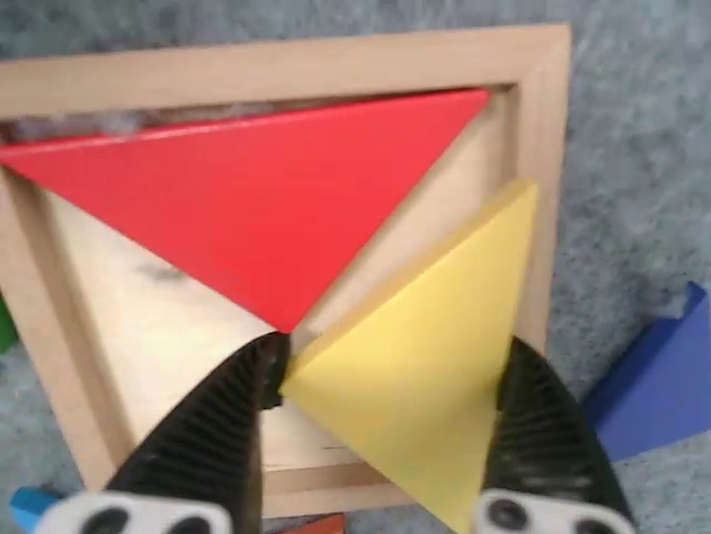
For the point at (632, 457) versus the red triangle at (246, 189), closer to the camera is the red triangle at (246, 189).
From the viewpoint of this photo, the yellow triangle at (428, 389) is 11.3cm away.
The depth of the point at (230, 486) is 8.2cm.
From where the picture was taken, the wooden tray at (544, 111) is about 10.2cm away.
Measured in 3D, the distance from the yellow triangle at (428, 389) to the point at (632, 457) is 8.7cm.
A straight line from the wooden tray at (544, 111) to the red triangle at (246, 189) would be 6.3cm long.
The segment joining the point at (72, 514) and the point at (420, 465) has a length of 7.5cm.
